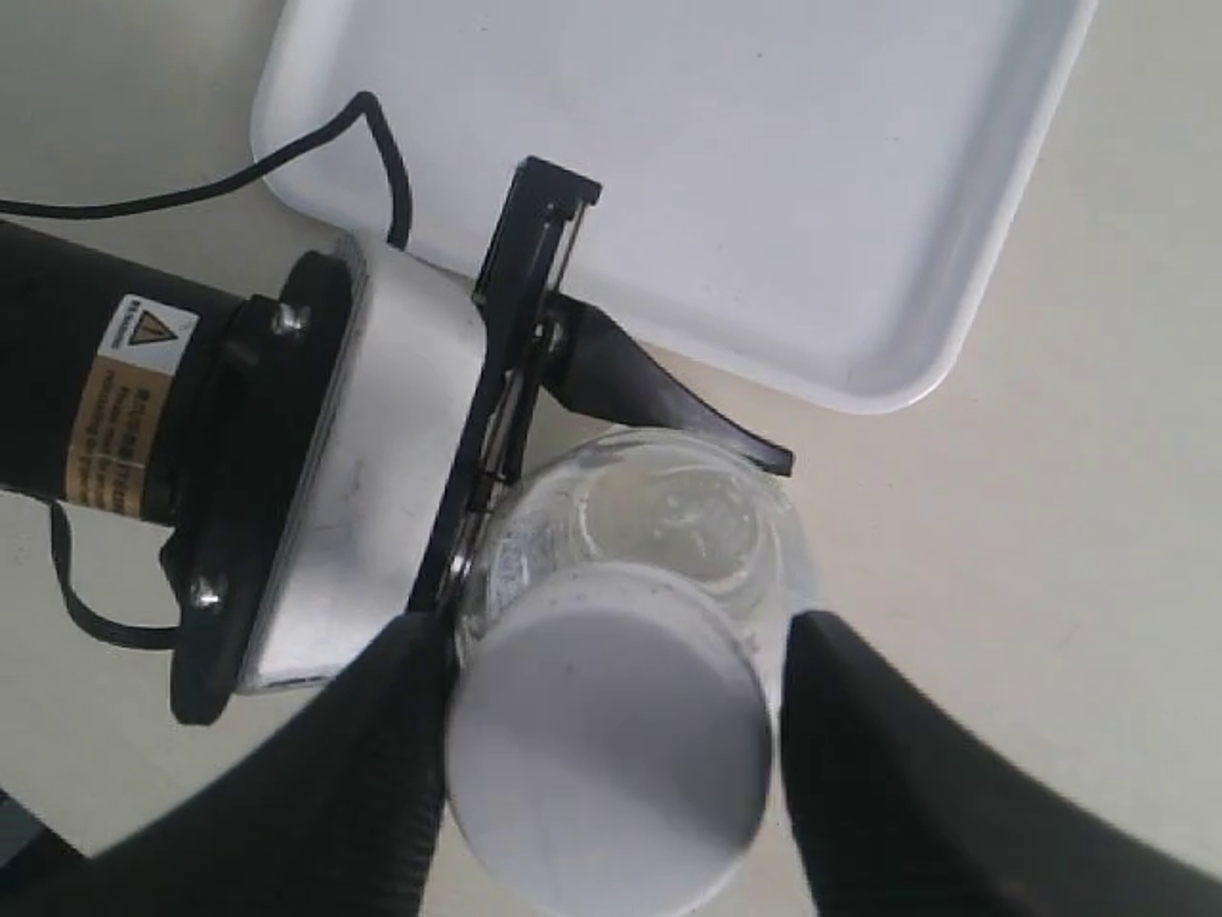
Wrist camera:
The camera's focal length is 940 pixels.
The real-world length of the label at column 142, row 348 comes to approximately 2 inches.
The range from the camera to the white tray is 13 inches.
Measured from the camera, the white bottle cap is 4 inches away.
